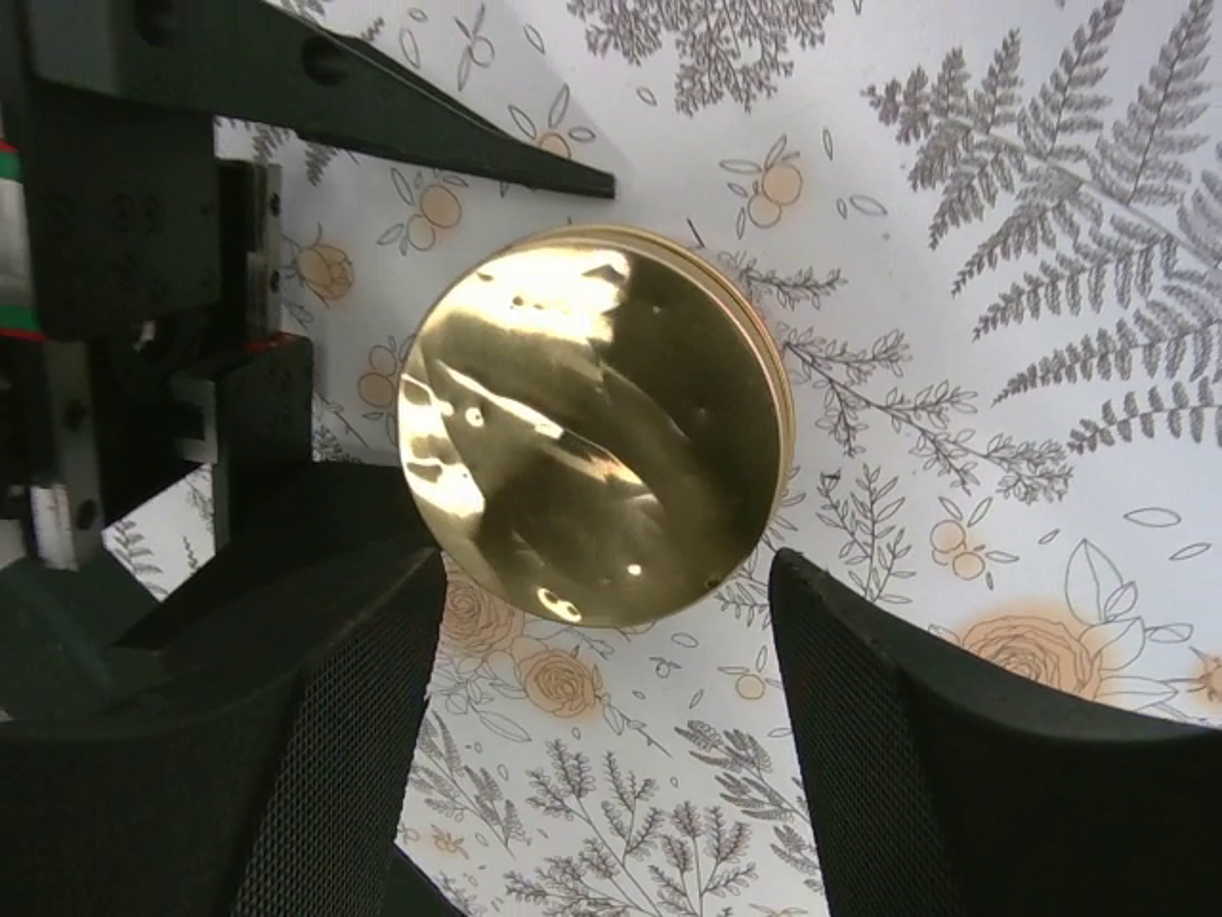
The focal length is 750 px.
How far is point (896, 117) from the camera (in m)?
0.178
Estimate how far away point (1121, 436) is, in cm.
18.8
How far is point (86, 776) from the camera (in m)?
0.050
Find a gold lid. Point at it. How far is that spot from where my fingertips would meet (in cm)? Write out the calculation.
Where the fingertips would meet: pixel (604, 563), depth ≈ 14.9 cm
Gold lid: pixel (596, 402), depth ≈ 14.8 cm
Forward = object depth - fingertip depth = 14.8 - 14.9 = -0.1 cm
Right of the fingertips ≈ -0.2 cm
Down from the fingertips ≈ -3.2 cm
Total distance = √(forward² + right² + down²) = √((-0.1)² + (-0.2)² + (-3.2)²) = 3.2 cm
